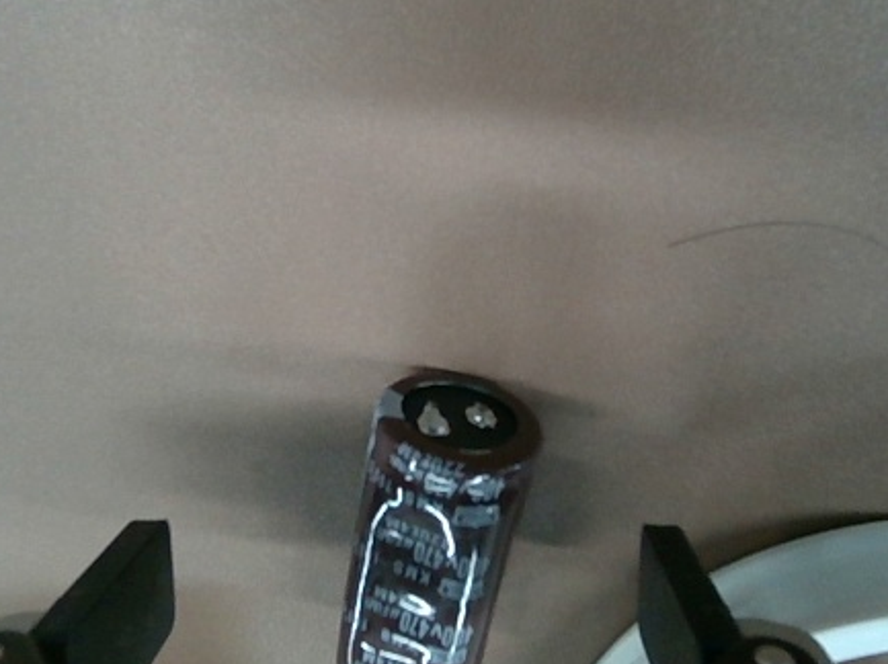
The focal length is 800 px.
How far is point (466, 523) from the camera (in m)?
0.133
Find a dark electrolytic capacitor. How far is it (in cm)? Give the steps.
Pixel: (452, 447)
Opposite edges: (356, 528), (504, 565)
Span in pixels = √((504 − 356)² + (565 − 528)²) = 153 px
Physical span ≈ 2.7 cm
Depth = focal length × physical span ÷ span in pixels = 800 × 2.7 ÷ 153 = 14.1 cm
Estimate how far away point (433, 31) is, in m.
0.131
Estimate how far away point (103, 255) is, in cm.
15.1
